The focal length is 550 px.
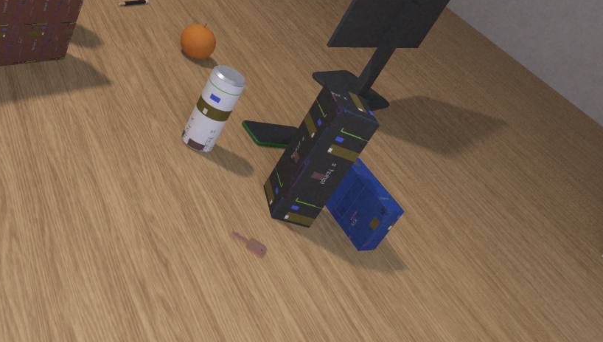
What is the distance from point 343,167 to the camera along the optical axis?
0.786 metres

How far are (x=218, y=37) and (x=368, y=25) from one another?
13.97 inches

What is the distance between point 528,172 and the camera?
5.640 ft

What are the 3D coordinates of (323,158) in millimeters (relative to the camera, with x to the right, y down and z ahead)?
(31, -18, 768)

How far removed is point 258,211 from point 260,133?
0.224m

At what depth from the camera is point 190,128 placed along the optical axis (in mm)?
842

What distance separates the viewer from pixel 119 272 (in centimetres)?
59.3

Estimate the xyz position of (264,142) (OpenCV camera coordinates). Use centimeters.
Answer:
(-6.7, -5.0, 97.6)

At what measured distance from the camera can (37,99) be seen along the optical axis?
0.761 meters

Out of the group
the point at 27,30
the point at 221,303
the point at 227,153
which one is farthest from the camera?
the point at 227,153

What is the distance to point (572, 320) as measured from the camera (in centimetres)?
105.2

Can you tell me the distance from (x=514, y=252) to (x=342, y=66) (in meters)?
0.733

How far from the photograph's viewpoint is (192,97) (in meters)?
0.991

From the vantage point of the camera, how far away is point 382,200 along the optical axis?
0.843 metres

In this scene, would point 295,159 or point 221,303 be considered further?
point 295,159

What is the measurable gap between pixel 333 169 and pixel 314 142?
0.052 metres

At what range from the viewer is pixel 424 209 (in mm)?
1115

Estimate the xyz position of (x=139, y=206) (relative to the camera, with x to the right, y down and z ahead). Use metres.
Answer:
(-0.205, 0.045, 0.692)

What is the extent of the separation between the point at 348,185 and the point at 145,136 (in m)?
0.327

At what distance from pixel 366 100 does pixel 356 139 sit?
0.705m

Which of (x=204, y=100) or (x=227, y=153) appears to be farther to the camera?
(x=227, y=153)

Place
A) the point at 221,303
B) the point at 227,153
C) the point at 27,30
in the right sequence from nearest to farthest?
the point at 221,303 < the point at 27,30 < the point at 227,153
